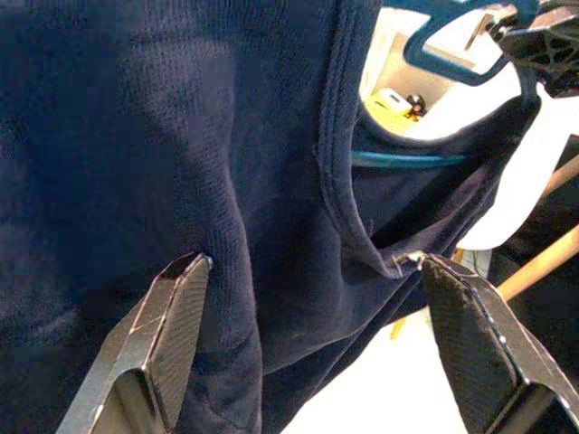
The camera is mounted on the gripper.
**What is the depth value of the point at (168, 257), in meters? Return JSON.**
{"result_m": 0.107}

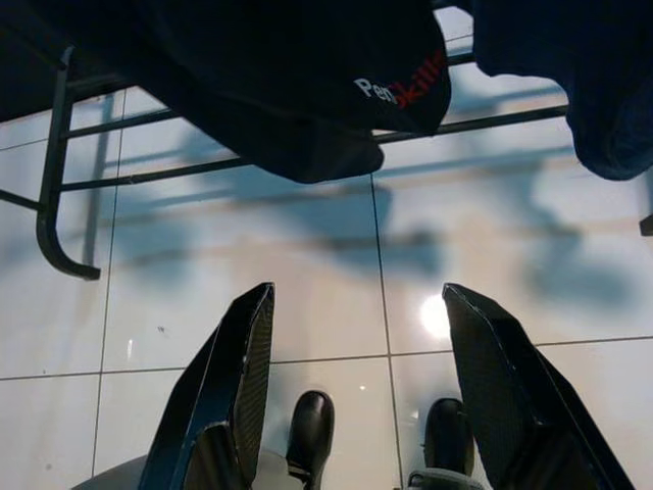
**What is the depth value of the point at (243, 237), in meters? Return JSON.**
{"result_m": 0.817}

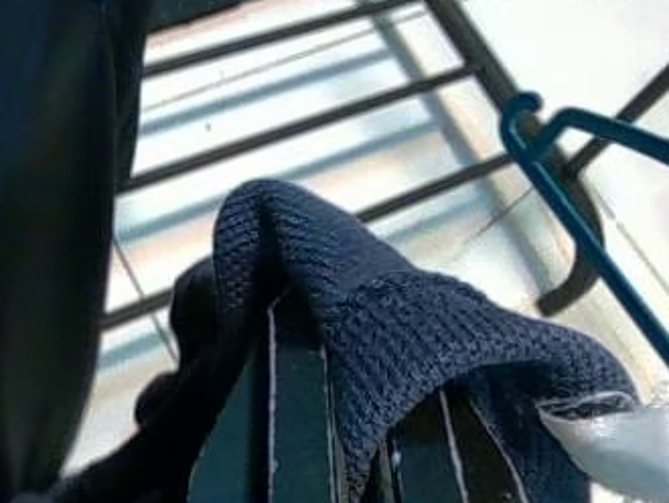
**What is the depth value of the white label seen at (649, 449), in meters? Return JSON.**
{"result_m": 0.082}

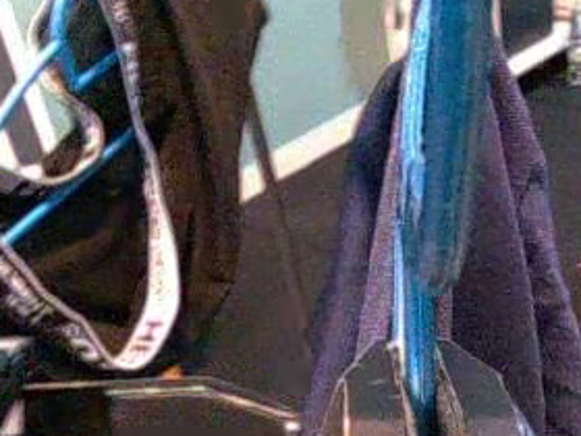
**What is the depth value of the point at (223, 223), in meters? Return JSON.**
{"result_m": 0.626}

